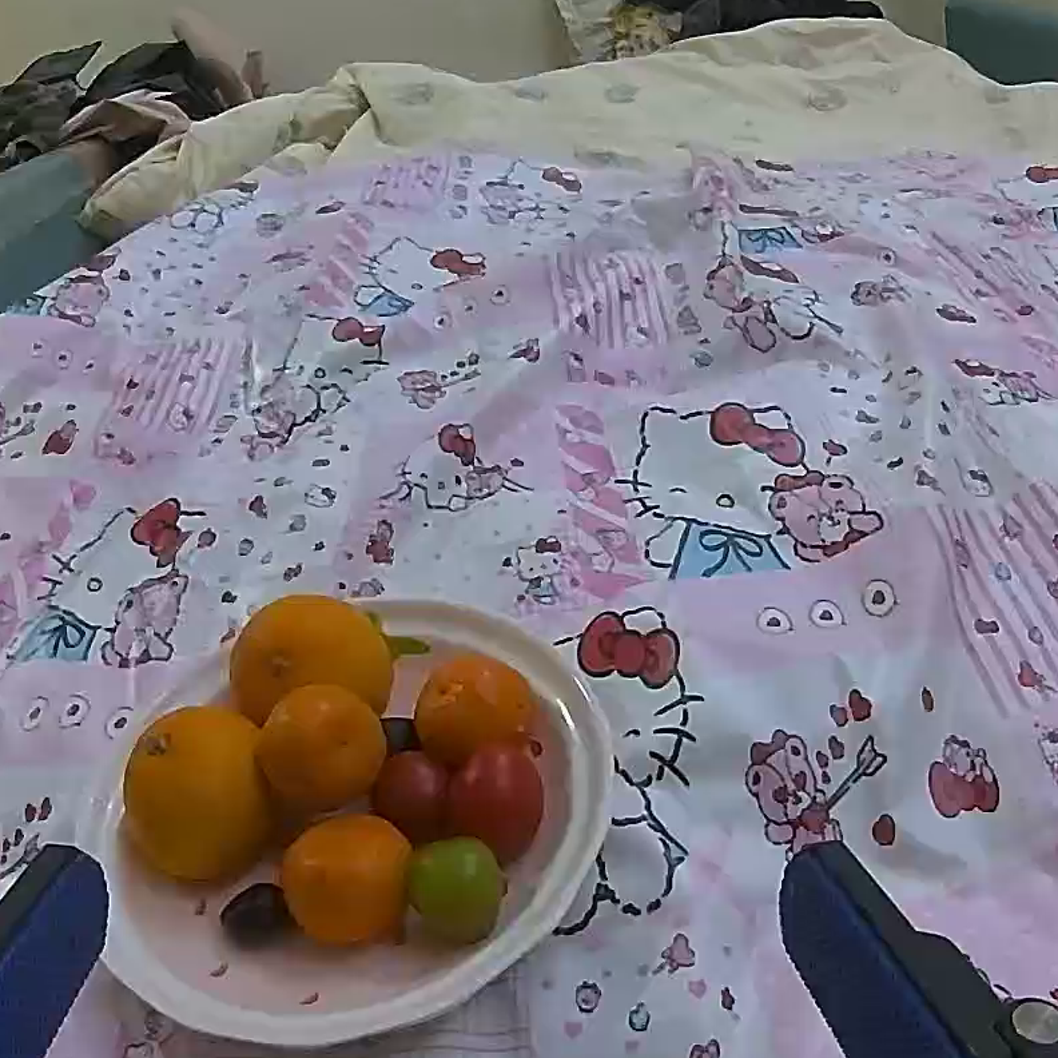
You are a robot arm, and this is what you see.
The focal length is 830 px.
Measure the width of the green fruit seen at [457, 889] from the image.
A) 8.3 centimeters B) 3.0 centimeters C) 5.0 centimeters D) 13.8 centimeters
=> B)
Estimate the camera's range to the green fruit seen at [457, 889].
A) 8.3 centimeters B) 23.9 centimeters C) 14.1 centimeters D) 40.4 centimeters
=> B)
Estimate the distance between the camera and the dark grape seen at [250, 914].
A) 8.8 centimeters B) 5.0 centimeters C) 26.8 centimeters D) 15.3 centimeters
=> C)
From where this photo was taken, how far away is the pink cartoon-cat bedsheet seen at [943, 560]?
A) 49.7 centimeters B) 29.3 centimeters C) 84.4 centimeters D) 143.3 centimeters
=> B)
